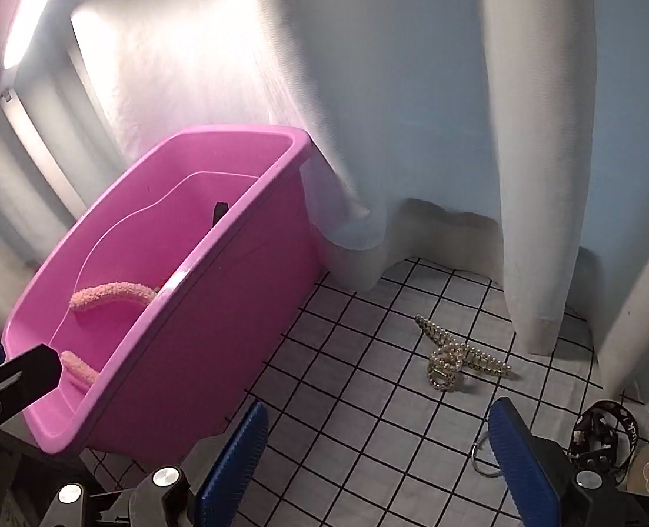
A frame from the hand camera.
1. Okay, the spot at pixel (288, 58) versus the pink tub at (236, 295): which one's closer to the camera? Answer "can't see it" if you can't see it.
spot at pixel (288, 58)
